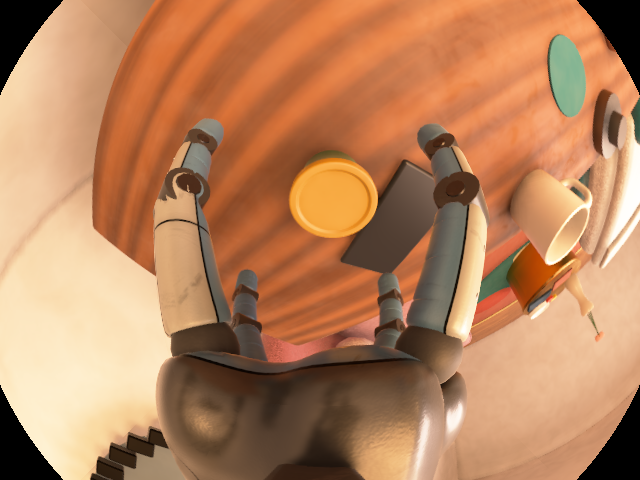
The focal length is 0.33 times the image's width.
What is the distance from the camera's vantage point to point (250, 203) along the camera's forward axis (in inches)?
8.06

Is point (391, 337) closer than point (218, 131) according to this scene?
No

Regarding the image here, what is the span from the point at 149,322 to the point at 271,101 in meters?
1.120

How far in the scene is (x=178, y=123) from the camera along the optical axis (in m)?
0.144

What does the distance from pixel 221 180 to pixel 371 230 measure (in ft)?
0.527

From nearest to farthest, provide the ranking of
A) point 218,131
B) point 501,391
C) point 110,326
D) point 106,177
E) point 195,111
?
point 218,131
point 195,111
point 106,177
point 110,326
point 501,391

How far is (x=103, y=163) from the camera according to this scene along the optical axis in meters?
0.154

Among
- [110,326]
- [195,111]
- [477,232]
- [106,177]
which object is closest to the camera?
[477,232]

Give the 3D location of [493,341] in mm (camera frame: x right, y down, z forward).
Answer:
(3499, 2047, 2903)

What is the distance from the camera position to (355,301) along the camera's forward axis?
12.63 inches

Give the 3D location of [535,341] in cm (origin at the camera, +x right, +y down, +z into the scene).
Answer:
(409.0, 192.7, 216.0)

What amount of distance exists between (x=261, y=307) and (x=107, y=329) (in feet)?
3.053

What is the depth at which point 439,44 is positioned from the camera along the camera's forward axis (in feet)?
0.321

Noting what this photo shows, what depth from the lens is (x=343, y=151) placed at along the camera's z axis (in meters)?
0.170

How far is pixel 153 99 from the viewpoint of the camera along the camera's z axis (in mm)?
123

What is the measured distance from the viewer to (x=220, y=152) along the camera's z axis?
167 mm

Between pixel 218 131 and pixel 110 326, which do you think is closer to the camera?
pixel 218 131

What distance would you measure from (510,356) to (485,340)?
2.295 ft

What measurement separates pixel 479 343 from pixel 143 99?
5.108 m

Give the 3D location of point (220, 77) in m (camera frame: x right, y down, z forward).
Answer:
(-0.080, -0.131, 0.122)

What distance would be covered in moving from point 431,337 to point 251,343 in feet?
0.320

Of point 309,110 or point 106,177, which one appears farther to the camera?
point 106,177

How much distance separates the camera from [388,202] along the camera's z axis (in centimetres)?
19.4
